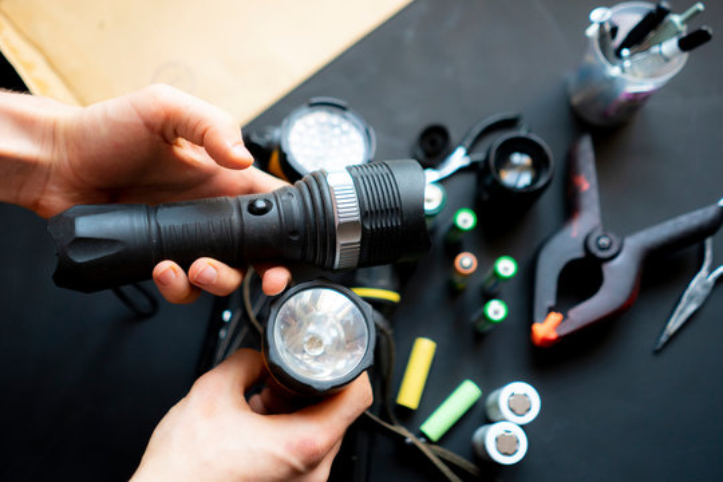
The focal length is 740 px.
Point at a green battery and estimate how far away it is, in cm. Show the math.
Pixel: (450, 410)
Opposite edges: (426, 435), (475, 384)
Size in pixels = √((475 - 426)² + (435 - 384)²) = 71 px
True size ≈ 4.0 cm
Depth = focal length · true size / size in pixels = 740 · 4.0 / 71 = 41.7 cm
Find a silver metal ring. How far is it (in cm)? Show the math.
Pixel: (346, 220)
Opposite edges: (342, 170), (350, 267)
Size in pixels = √((350 - 342)² + (267 - 170)²) = 97 px
True size ≈ 4.5 cm
Depth = focal length · true size / size in pixels = 740 · 4.5 / 97 = 34.3 cm
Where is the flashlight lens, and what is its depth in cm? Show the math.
Pixel: (320, 334)
Opposite edges: (280, 308), (360, 360)
Size in pixels = √((360 - 280)² + (360 - 308)²) = 95 px
True size ≈ 4.5 cm
Depth = focal length · true size / size in pixels = 740 · 4.5 / 95 = 35.1 cm
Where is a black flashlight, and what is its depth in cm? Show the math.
Pixel: (252, 228)
Opposite edges: (59, 249), (423, 206)
Size in pixels = √((423 - 59)² + (249 - 206)²) = 367 px
True size ≈ 16.9 cm
Depth = focal length · true size / size in pixels = 740 · 16.9 / 367 = 34.1 cm
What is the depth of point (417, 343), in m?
0.433
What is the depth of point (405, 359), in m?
0.437
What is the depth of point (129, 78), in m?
0.484
